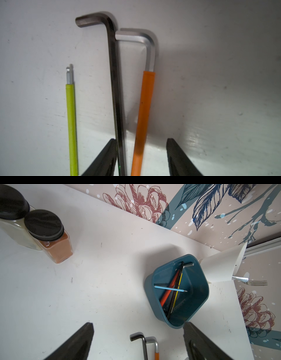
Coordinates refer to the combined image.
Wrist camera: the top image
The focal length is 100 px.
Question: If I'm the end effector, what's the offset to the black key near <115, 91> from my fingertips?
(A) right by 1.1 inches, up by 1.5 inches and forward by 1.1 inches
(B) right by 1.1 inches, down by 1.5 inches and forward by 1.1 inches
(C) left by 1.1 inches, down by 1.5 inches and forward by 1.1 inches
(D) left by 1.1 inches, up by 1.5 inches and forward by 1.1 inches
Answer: (D)

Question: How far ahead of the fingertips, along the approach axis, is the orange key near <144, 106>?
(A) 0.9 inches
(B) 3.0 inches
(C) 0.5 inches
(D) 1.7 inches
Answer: (C)

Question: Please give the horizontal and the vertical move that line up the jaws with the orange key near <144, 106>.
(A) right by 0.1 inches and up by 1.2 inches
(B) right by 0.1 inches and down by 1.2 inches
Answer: (A)

